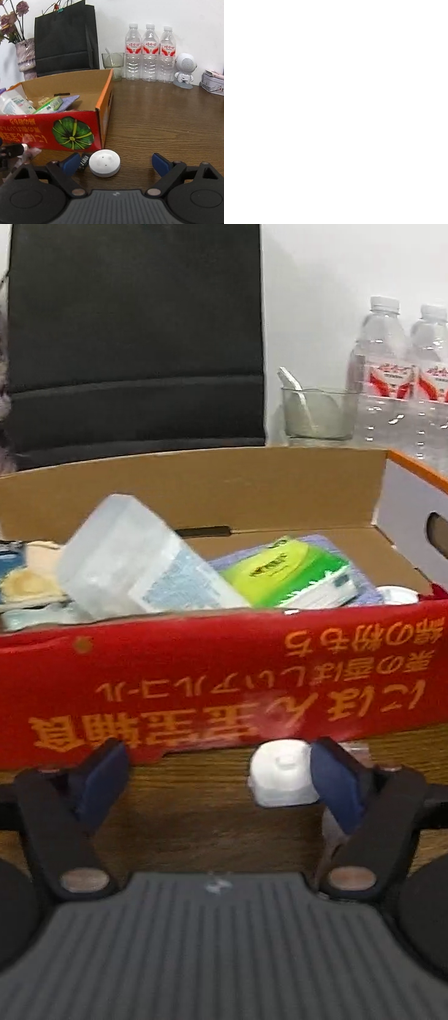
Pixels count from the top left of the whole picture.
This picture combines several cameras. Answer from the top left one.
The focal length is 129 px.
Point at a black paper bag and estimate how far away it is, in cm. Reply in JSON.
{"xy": [66, 39], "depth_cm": 36.0}
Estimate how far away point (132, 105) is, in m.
0.306
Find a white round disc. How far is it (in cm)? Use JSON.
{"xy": [104, 165], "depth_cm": 15.5}
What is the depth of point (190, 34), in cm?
35.9
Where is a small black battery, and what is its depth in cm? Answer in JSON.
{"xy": [84, 161], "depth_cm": 16.7}
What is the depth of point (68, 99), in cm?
27.8
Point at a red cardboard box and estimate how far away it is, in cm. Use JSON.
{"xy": [47, 130], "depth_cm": 15.9}
